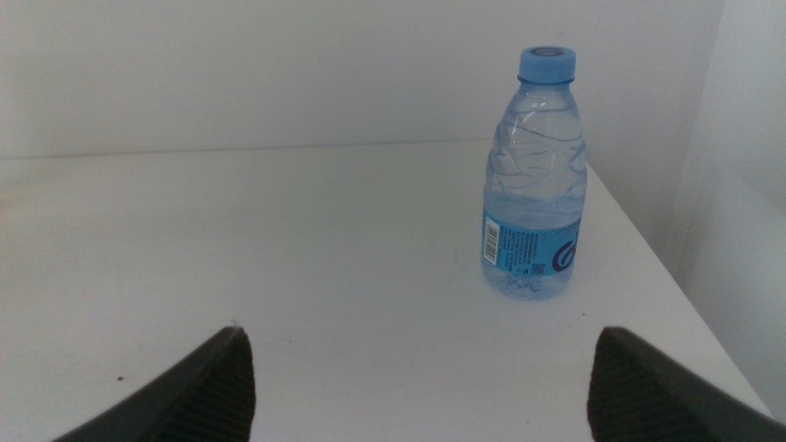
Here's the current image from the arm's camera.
Where does the blue cap sit relative to the end effector, in its frame, along all three axes? [millimeters]
right: 79, up: 47, forward: 222
Measure the gap from the fingertips to the bottle. [millimeters] Just the number.
247
